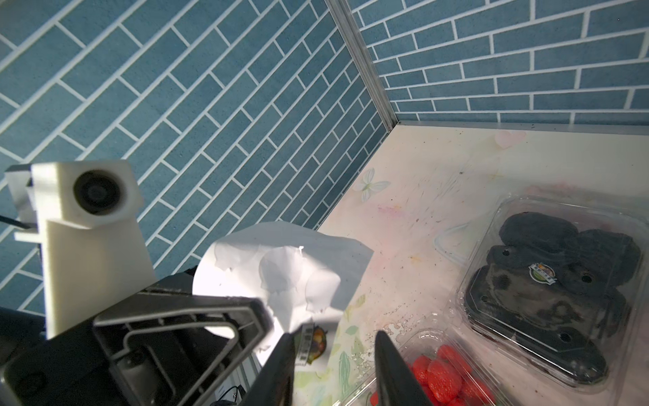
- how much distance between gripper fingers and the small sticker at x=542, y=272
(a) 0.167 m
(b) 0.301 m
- b
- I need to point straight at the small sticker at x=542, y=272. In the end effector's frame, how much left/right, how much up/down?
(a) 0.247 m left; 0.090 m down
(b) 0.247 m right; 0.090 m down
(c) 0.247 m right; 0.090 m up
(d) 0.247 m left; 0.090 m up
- b
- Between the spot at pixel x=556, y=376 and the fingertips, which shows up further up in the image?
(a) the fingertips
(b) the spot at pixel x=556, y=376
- a
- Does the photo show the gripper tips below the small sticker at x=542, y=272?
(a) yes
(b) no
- a
